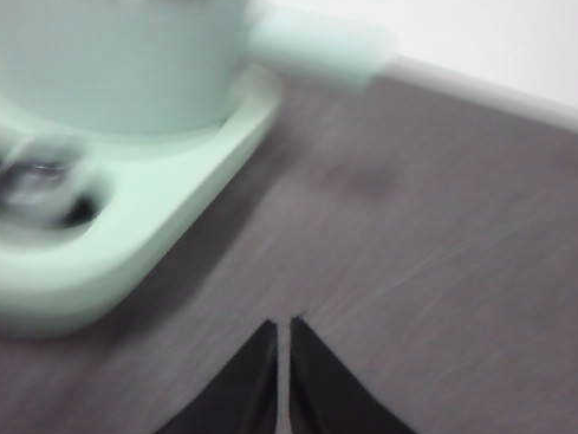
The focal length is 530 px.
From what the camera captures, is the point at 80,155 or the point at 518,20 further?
the point at 518,20

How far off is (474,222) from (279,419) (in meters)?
0.252

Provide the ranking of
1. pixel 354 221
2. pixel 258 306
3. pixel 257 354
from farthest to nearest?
1. pixel 354 221
2. pixel 258 306
3. pixel 257 354

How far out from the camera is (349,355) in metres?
0.285

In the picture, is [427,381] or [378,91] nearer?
[427,381]

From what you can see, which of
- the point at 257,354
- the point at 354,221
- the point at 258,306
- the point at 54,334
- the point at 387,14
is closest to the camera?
the point at 257,354

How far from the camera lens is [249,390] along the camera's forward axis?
8.8 cm

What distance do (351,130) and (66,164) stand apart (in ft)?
1.092

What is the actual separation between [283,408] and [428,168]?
304 mm

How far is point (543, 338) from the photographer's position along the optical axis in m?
0.328

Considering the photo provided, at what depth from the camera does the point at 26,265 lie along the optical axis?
0.692ft

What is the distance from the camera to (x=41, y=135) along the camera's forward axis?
283 millimetres

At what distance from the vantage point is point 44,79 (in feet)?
0.872

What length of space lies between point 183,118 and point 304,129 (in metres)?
0.214

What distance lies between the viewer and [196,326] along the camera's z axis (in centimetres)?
27.8

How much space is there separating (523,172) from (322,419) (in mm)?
504

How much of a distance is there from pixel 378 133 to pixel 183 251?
0.277 metres

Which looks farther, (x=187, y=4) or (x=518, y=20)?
(x=518, y=20)

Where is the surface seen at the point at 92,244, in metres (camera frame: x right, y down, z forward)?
(-0.084, 0.012, 0.229)

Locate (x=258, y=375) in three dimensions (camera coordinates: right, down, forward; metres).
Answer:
(-0.005, 0.028, 0.093)

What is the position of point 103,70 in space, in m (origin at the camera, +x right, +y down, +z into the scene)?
(-0.092, -0.073, 0.263)

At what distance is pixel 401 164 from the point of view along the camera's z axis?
19.00 inches

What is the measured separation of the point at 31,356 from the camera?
0.243 m
